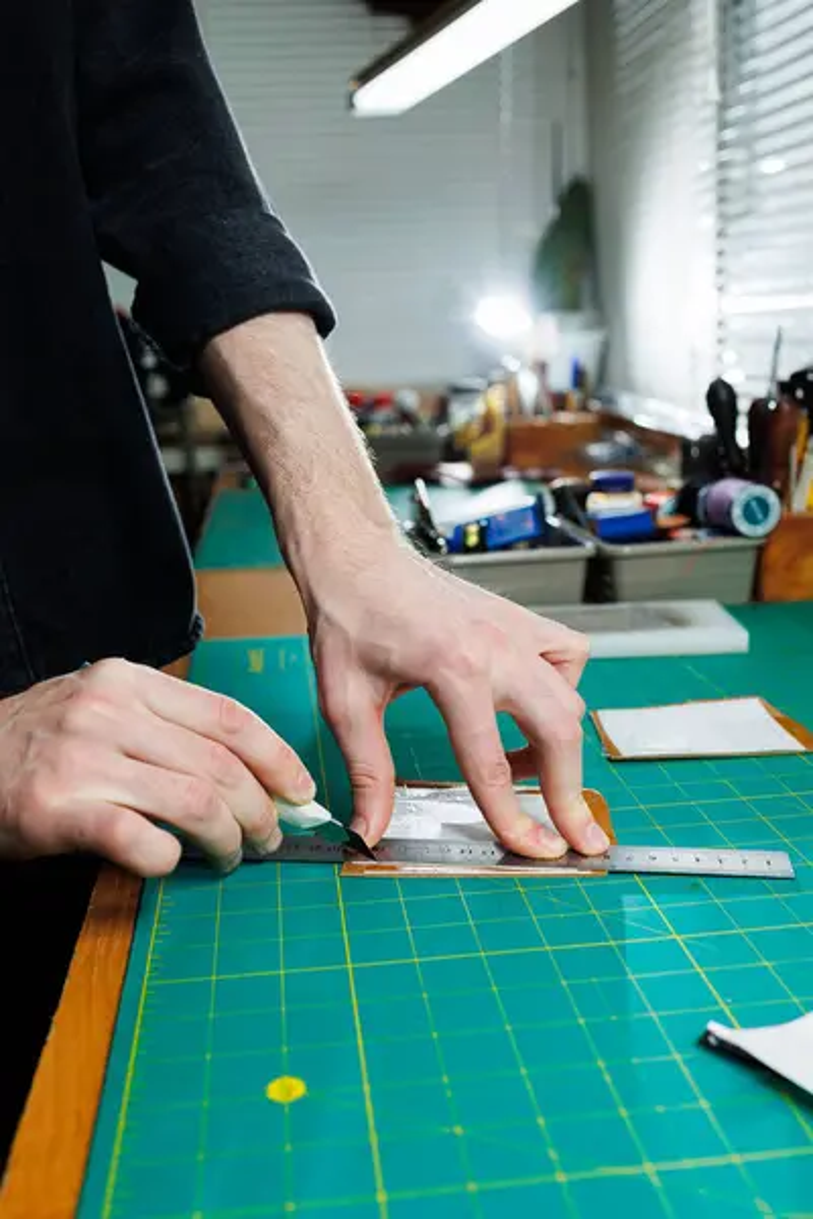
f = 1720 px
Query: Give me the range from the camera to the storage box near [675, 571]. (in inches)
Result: 40.7
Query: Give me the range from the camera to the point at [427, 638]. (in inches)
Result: 28.4
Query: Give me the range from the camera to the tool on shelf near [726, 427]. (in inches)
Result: 44.0
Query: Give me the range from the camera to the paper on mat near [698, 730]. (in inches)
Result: 32.9
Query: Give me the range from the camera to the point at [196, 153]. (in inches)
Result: 32.5
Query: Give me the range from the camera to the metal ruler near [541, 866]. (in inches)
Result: 28.1
